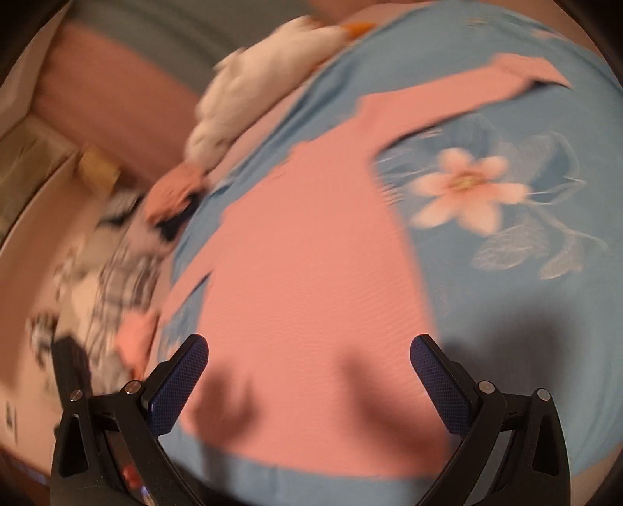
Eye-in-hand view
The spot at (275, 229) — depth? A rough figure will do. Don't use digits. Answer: Thirty-three centimetres.
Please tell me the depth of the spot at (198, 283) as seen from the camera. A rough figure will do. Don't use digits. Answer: Forty-six centimetres.
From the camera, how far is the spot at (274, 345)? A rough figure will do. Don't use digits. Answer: Twenty-three centimetres.
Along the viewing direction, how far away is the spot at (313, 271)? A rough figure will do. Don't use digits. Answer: Twenty-four centimetres.
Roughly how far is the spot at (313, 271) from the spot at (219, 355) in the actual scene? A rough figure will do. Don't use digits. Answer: Seventeen centimetres.
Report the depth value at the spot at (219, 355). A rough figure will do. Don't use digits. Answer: Twenty-nine centimetres.
